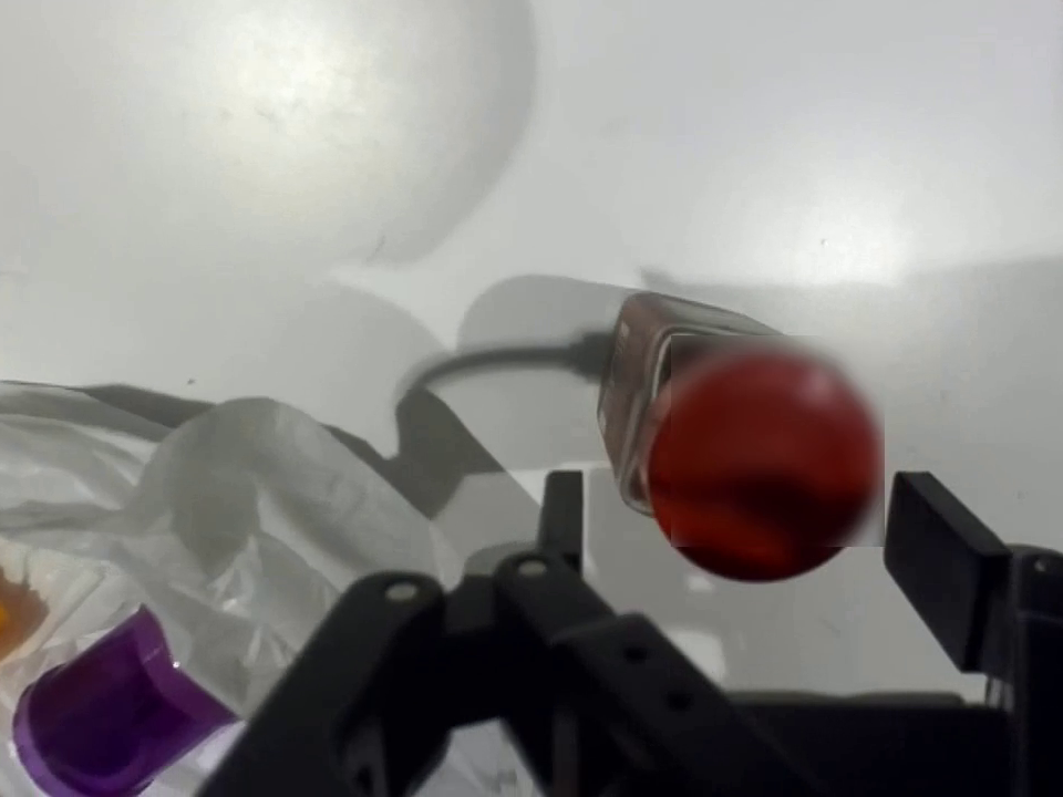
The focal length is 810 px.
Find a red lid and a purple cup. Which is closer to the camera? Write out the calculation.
Red lid: at (762, 468), depth ≈ 14.6 cm
Purple cup: at (117, 715), depth ≈ 22.7 cm
Depths: 14.6 < 22.7
Closer to the camera: red lid
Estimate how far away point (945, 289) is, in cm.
24.9
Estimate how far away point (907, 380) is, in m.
0.256
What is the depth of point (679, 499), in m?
0.149
